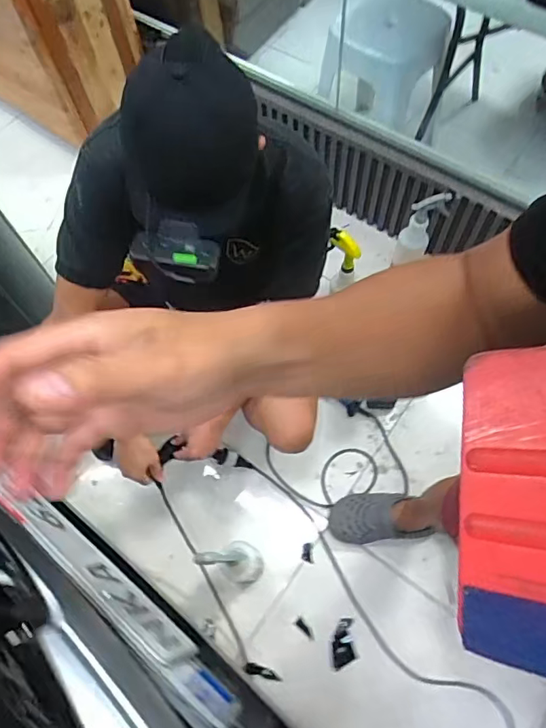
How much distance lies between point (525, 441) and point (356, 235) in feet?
4.898

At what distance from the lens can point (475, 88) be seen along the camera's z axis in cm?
165.5

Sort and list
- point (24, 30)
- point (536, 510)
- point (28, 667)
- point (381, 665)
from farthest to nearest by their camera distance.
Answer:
point (24, 30) → point (381, 665) → point (28, 667) → point (536, 510)

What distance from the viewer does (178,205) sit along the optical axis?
835mm

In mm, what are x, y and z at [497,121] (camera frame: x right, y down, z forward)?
(781, -845, 1767)

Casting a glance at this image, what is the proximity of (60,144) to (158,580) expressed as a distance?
156.8 cm

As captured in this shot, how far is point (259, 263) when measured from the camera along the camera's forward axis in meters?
0.932

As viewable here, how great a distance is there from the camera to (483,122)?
1.752 m

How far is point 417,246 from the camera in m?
1.390

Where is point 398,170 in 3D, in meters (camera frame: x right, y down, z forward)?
(0.330, -0.509, 1.332)

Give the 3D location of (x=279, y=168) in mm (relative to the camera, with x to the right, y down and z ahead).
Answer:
(10, -296, 767)

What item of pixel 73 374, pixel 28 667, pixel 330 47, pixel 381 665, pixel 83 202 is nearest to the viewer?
pixel 73 374

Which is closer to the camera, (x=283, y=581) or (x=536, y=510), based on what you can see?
(x=536, y=510)

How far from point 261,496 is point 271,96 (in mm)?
1061

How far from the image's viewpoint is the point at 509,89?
175.2 cm

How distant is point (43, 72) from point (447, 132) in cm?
130.0

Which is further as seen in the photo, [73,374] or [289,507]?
[289,507]

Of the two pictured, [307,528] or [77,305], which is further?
[307,528]

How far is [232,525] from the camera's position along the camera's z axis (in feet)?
4.033

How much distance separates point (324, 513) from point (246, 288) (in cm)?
58.9

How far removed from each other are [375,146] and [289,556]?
1057 millimetres

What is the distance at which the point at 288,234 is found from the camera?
0.857 metres

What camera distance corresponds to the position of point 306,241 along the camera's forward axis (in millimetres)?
884
